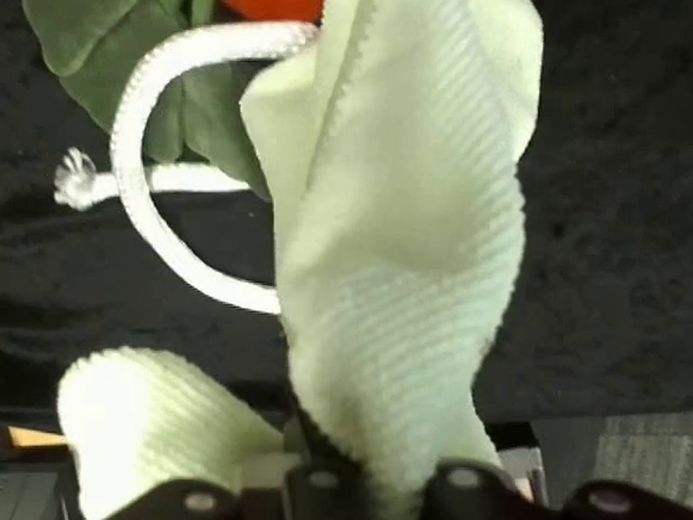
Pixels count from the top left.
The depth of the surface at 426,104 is one hundred fifty-seven millimetres.
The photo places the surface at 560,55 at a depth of four hundred twenty-four millimetres.
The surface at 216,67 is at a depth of three hundred seventy-nine millimetres.
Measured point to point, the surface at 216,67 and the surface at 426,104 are two hundred forty millimetres apart.
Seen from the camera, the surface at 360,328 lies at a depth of one hundred forty-five millimetres.
